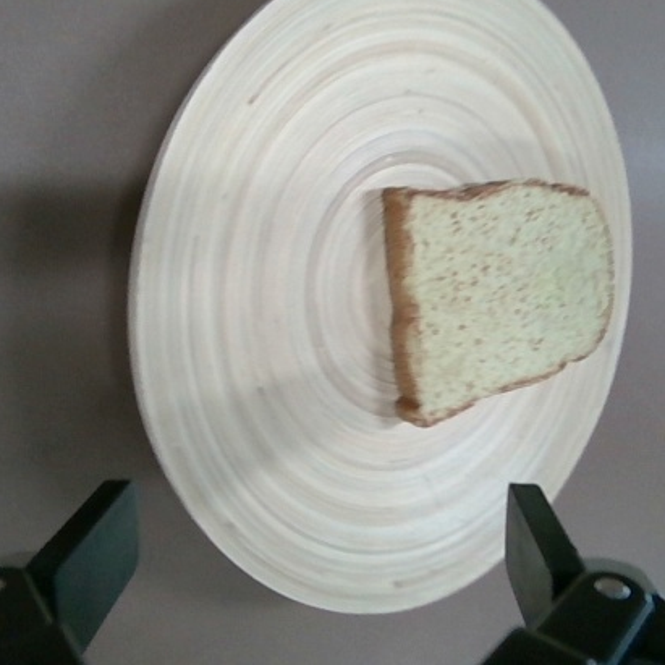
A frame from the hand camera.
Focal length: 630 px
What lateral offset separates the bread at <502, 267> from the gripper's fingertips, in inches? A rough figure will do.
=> I'd say 3 in to the right.
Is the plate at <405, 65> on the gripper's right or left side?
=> My answer: right.
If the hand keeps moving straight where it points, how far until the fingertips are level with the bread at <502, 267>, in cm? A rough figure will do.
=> Estimated 17 cm.
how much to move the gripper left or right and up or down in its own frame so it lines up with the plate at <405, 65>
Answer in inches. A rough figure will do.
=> It's 1 in to the right and 6 in up in the gripper's frame.
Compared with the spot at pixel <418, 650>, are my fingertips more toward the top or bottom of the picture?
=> The fingertips are closer to the top edge than the spot at pixel <418, 650>.
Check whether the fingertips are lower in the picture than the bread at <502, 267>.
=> Yes.
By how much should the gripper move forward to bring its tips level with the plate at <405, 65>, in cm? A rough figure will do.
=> 14 cm forward.
